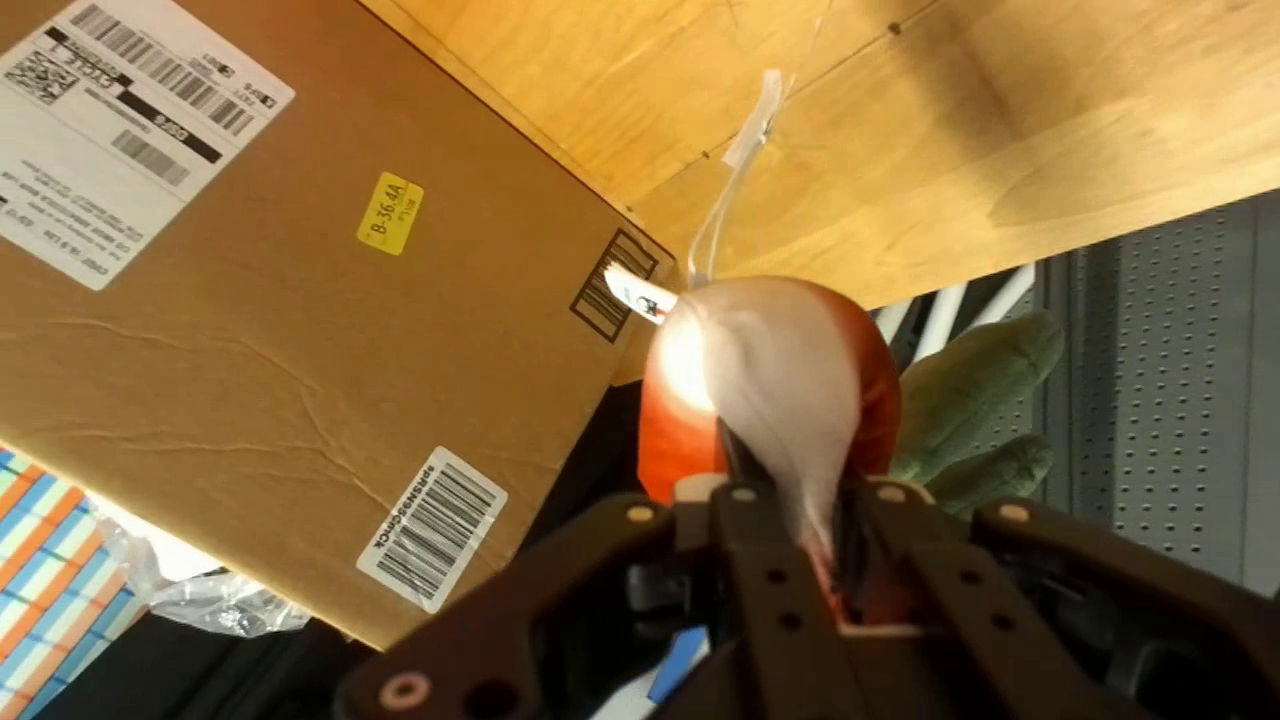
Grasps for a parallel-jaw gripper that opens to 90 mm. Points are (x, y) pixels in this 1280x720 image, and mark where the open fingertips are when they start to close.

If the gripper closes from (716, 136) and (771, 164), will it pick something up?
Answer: Yes

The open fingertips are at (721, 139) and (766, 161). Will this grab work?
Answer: Yes

